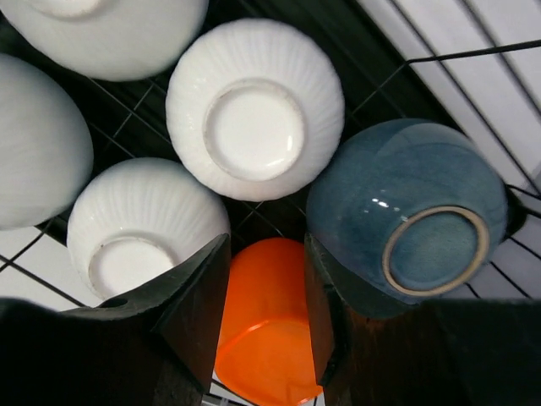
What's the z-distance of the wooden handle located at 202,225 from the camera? not visible
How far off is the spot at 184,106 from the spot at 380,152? 4.7 inches
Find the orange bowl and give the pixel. 270,339
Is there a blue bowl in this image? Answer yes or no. yes
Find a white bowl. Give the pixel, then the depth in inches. 254,118, 6.7 inches
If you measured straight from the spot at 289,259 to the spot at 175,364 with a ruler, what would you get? 6.8 inches
